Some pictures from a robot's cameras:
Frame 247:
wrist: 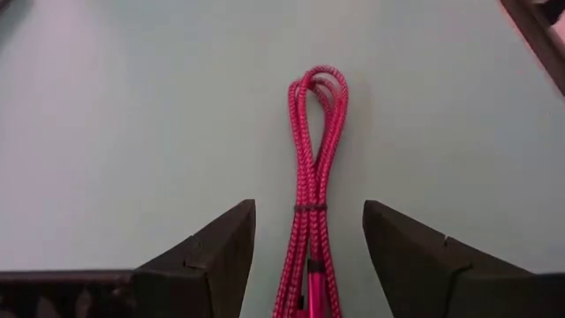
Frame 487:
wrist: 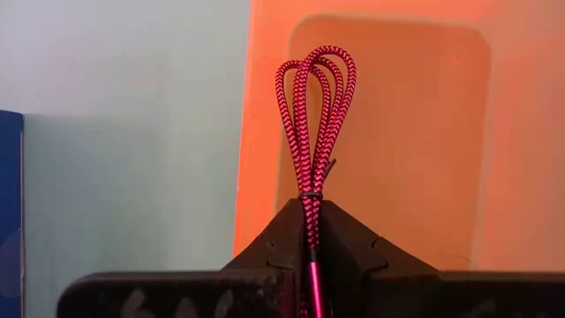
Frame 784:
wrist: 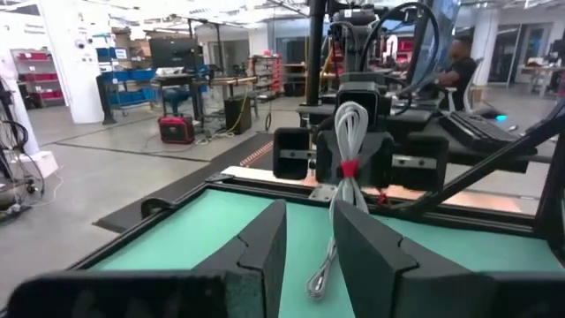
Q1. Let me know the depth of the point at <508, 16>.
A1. About 4.404 m from the camera.

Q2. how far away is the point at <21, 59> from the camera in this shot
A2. That's 4.596 m.

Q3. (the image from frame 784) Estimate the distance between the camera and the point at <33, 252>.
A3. About 2.001 m.

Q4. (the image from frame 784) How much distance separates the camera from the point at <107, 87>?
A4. The point at <107, 87> sits about 5.213 m away.

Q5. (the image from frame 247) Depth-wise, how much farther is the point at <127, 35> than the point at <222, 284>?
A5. Around 0.135 m deeper.

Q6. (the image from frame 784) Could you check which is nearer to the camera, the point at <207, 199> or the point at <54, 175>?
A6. That's the point at <207, 199>.

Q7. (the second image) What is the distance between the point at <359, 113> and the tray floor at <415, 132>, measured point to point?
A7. About 0.035 m.

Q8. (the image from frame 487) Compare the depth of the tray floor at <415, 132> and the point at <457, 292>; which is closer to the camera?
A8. The point at <457, 292> is nearer the lens.

